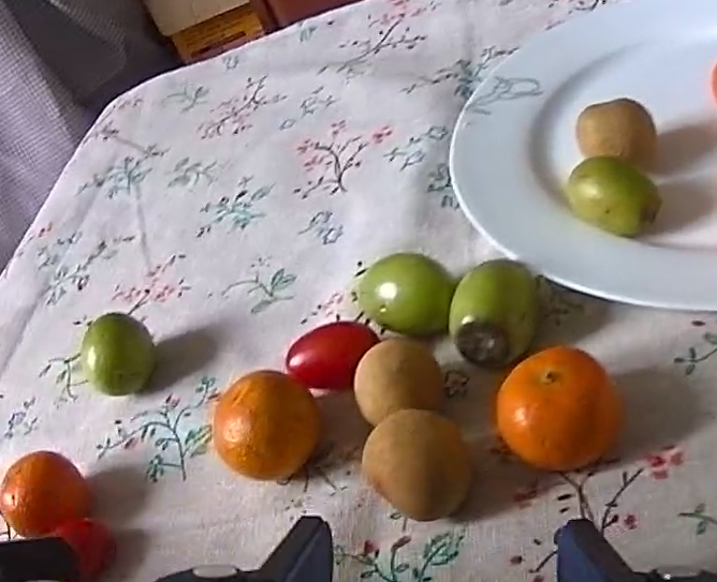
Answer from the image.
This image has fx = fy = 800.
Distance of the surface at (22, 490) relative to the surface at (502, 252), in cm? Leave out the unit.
18.4
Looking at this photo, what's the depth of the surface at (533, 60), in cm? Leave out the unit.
33.4
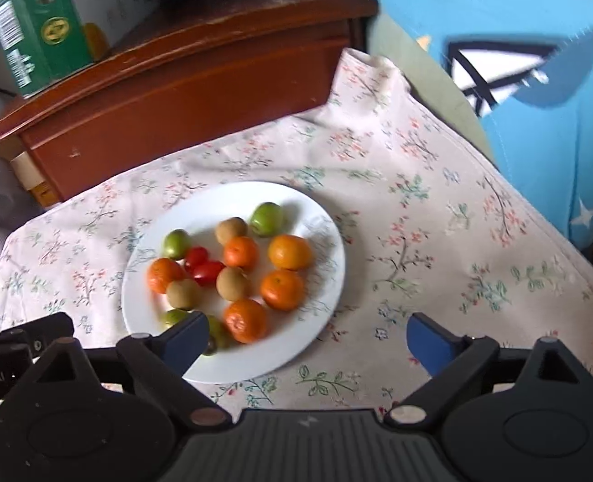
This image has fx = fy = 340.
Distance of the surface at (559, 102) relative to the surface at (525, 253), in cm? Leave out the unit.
10.8
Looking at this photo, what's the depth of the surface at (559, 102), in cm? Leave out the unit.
13.6
